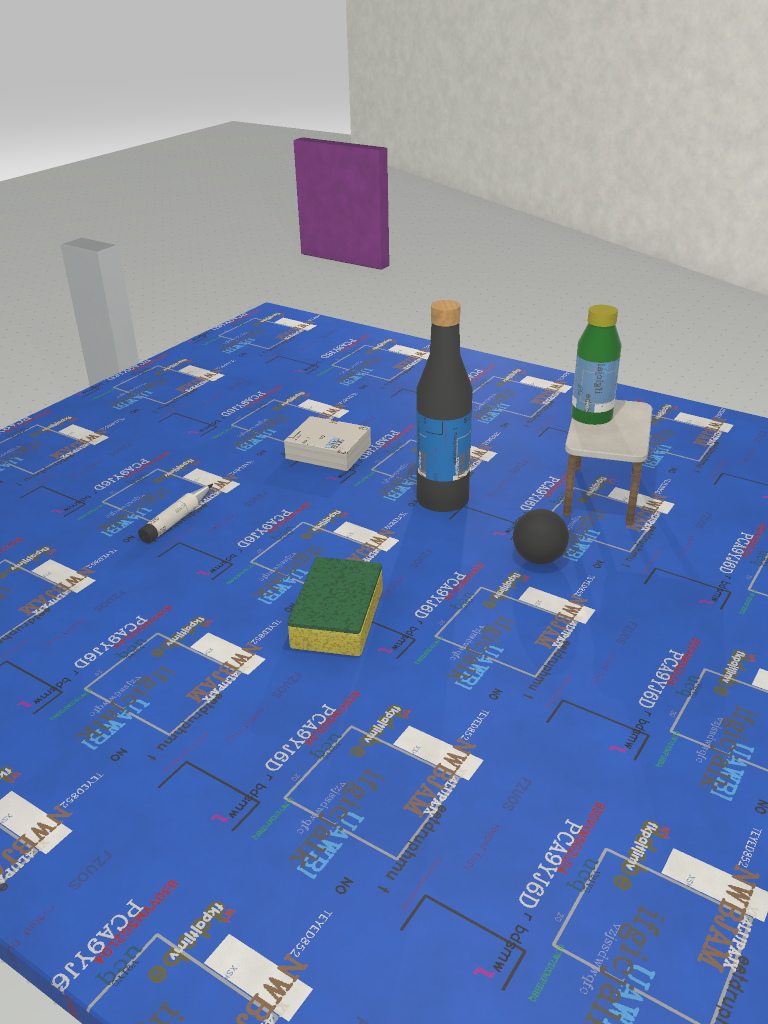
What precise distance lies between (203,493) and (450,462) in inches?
11.31

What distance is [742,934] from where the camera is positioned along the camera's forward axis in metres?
0.620

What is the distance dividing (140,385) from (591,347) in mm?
678

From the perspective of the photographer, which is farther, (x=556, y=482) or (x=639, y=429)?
(x=556, y=482)

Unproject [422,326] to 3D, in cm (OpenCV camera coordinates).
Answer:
(13.9, -66.9, 340.1)

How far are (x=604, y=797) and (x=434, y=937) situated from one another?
0.176m

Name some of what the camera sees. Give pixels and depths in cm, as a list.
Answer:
- sponge (336, 606): 86.7 cm
- bottle (597, 367): 99.8 cm

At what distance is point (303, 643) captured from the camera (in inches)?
33.87

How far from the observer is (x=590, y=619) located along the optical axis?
35.25 inches

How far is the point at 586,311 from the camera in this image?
3.491 meters

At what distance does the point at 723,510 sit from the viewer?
3.443ft

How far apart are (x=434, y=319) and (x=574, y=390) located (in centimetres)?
18.5

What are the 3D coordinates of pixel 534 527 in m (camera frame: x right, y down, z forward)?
(0.150, 0.015, 0.939)

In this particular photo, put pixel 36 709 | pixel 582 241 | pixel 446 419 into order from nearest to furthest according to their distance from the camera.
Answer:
pixel 36 709, pixel 446 419, pixel 582 241

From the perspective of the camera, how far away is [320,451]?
114.0 centimetres

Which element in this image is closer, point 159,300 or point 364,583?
point 364,583

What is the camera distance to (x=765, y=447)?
116.7cm

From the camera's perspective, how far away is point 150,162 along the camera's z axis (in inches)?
225.05
